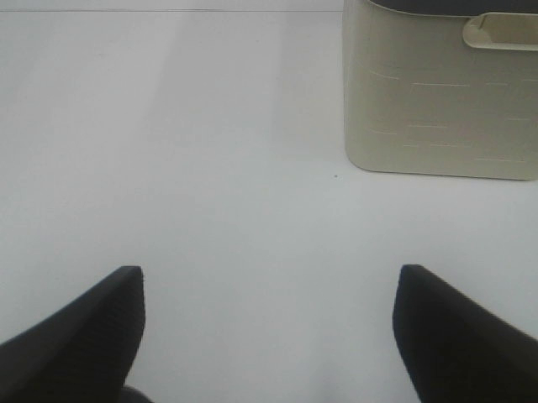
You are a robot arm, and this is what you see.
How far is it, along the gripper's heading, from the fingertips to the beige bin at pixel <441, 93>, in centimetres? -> Approximately 26.1 centimetres.
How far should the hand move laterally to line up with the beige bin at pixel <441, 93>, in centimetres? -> Right: 15.2 centimetres.
